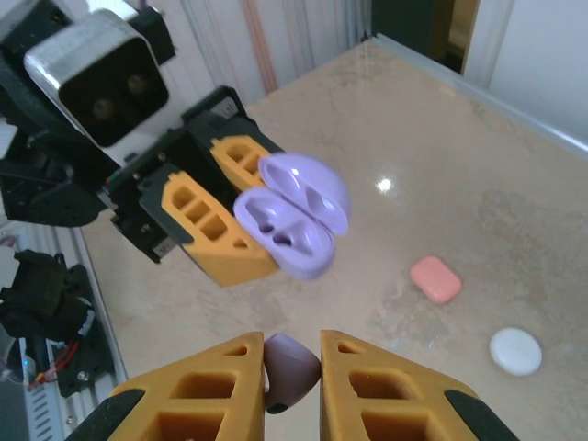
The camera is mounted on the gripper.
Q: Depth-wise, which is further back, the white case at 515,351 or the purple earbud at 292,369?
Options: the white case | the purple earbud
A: the white case
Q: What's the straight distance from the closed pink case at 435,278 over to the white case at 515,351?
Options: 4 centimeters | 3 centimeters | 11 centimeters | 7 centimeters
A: 11 centimeters
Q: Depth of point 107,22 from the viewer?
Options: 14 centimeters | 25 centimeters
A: 14 centimeters
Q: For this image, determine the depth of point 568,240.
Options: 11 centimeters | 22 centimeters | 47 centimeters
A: 47 centimeters
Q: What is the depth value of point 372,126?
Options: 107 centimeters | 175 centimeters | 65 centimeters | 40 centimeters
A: 65 centimeters
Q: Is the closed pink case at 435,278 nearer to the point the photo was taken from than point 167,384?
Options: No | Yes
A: No
